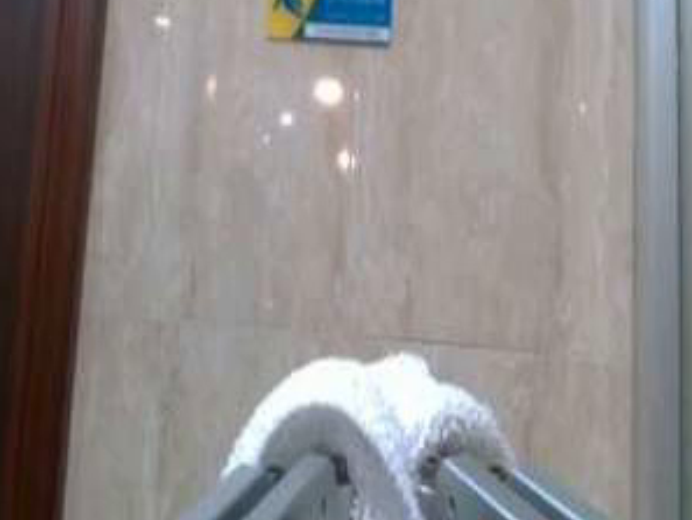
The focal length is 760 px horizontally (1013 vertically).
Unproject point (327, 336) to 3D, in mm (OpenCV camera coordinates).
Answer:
(-17, 52, 703)

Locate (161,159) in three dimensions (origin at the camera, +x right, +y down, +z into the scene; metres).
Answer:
(-0.178, -0.074, 0.723)

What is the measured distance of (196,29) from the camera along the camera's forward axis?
731 mm

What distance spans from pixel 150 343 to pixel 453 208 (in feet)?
0.981

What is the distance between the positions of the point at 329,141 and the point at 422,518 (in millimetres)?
560

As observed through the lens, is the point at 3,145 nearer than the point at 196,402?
No

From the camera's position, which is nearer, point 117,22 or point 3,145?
point 117,22

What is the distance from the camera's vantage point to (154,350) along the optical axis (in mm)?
708

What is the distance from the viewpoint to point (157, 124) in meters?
0.726

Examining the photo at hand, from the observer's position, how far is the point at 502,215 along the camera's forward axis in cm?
70.4

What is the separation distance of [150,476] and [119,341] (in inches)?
3.85

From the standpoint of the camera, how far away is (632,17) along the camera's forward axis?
713 millimetres

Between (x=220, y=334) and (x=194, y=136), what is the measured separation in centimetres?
14.6

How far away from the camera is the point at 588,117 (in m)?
0.708

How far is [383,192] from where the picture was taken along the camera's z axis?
711 mm

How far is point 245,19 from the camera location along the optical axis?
730mm

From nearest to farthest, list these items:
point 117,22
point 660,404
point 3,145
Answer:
point 660,404, point 117,22, point 3,145

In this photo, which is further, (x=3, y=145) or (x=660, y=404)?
(x=3, y=145)

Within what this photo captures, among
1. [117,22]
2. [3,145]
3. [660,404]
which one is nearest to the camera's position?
[660,404]

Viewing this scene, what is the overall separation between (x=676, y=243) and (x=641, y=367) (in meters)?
0.088

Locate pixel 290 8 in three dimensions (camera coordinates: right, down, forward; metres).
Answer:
(-0.055, -0.186, 0.727)

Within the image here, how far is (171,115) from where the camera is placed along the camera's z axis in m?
0.727
